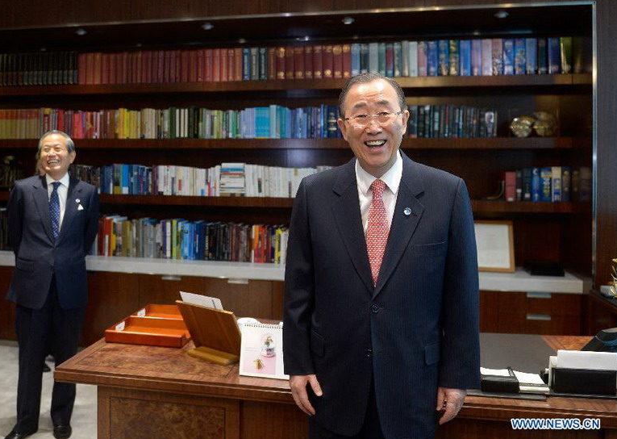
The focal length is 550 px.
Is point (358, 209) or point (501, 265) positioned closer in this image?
point (358, 209)

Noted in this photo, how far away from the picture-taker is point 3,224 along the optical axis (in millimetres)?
4186

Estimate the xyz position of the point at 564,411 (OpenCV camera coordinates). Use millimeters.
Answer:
(686, 515, 1463)

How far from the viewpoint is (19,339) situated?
9.04 feet

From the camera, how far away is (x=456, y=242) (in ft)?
4.43

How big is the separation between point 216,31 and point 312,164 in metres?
1.15

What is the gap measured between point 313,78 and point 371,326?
8.71 feet

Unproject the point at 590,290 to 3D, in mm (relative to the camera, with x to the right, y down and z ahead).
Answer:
(1673, 423, 3241)

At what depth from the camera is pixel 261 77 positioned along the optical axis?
3.79 metres

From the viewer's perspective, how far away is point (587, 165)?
328 centimetres

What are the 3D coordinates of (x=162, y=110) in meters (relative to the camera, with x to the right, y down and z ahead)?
(-1.06, -0.79, 3.97)

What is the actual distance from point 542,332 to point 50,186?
297 centimetres

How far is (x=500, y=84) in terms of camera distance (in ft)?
11.4

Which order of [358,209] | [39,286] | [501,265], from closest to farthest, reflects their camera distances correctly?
[358,209] → [39,286] → [501,265]

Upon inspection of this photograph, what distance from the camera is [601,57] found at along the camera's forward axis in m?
3.16

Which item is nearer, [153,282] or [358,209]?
[358,209]

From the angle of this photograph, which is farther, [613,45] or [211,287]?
[211,287]

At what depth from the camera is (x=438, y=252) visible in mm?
1343

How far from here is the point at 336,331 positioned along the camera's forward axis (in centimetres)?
137

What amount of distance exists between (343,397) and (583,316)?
255 centimetres

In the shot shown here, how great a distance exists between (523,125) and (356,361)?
2.77 metres

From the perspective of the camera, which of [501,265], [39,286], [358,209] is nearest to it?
[358,209]

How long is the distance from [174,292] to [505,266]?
88.0 inches
